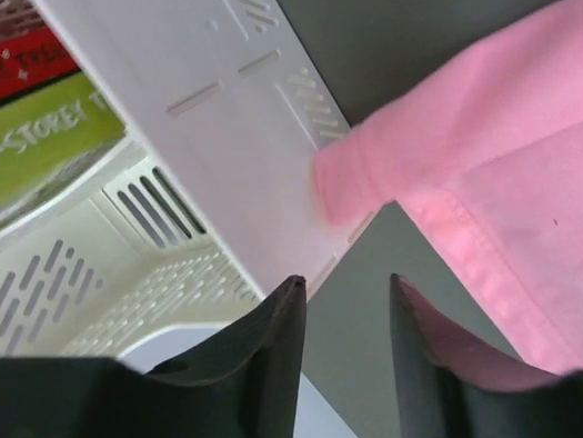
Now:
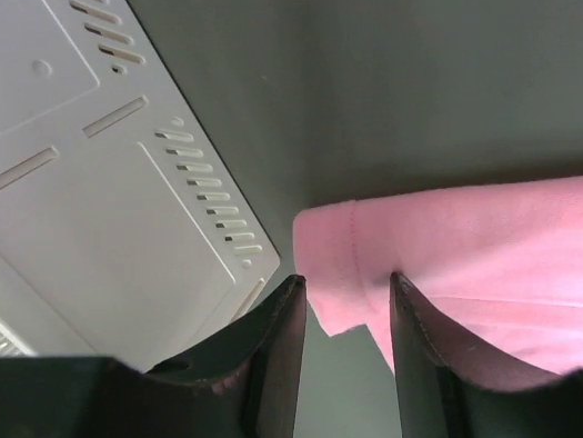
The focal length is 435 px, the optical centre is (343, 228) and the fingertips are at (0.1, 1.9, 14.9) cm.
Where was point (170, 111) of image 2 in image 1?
[298, 63]
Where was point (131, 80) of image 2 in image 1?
[268, 37]
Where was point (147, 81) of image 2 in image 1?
[279, 39]
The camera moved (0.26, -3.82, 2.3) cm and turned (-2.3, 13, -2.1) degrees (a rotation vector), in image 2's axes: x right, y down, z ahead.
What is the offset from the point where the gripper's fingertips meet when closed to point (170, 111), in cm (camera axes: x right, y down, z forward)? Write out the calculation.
Same point in image 1: (298, 63)
Lens distortion: small
Without the rotation = (298, 63) rotated by (2.3, -13, 2.1) degrees = (199, 30)
Shift in y = 30 - 111 = -81 px
Pixels from centre = 30 - 228 = -198 px
Depth = (focal length * move down - pixels from centre * move ahead) / shift = (435 * (-3.82) - (-198) * 2.3) / (-81) = (-1661.7 - (-455.4)) / (-81) = -1206.3 / (-81) = 14.9 cm
Right of the camera = (x - centre x) * depth / focal length = (170 - 343) * 14.9 / 435 = -5.9 cm
Down from the camera = (y - centre y) * depth / focal length = (111 - 228) * 14.9 / 435 = -4.0 cm
From the fingertips = (right, down, depth) - fingertips = (-5.9, -4.0, 14.9) - (0.1, 1.9, 14.9) = (-6.0, -5.9, 0.0) cm
Between the fingers? no
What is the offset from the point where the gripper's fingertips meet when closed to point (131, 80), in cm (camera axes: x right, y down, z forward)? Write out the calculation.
Same point in image 1: (268, 37)
Lens distortion: small
Without the rotation = (268, 37) rotated by (2.3, -13, 2.1) degrees = (166, -3)
Shift in y = -3 - 80 = -83 px
Pixels from centre = -3 - 228 = -231 px
Depth = (focal length * move down - pixels from centre * move ahead) / shift = (435 * (-3.82) - (-231) * 2.3) / (-83) = (-1661.7 - (-531.3)) / (-83) = -1130.4 / (-83) = 13.6 cm
Right of the camera = (x - centre x) * depth / focal length = (131 - 343) * 13.6 / 435 = -6.6 cm
Down from the camera = (y - centre y) * depth / focal length = (80 - 228) * 13.6 / 435 = -4.6 cm
From the fingertips = (right, down, depth) - fingertips = (-6.6, -4.6, 13.6) - (0.1, 1.9, 14.9) = (-6.7, -6.5, -1.3) cm
Between the fingers? no
